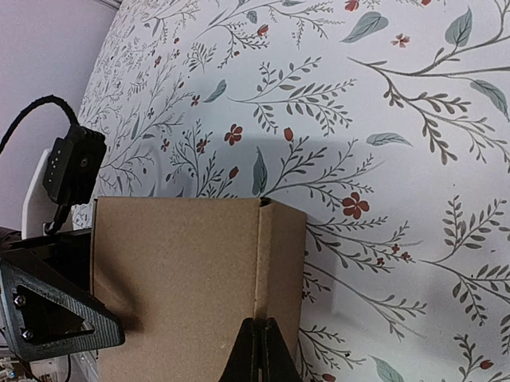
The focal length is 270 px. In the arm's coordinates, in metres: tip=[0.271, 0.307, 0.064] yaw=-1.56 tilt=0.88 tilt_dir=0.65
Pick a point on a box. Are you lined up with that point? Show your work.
Box: pixel (185, 268)
Spot straight below the gripper: (259, 329)
Offset right in the image ~ -0.034 m
Offset up in the image ~ 0.022 m
Image right, in the arm's axes = (cos(yaw), sin(yaw)) = (cos(-1.56), sin(-1.56)) = (0.011, -1.000)
Image up, in the arm's axes = (-sin(yaw), cos(yaw)) = (1.000, 0.011)
Move = offset right * image right + offset up * image up = -0.034 * (0.011, -1.000) + 0.022 * (1.000, 0.011) = (0.022, 0.034) m
New position = tip + move = (0.271, 0.307) + (0.022, 0.034) = (0.293, 0.341) m
Length of the move = sqrt(0.022**2 + 0.034**2) = 0.040 m
Lined up (within 0.02 m)? 0.040 >= 0.02, so no
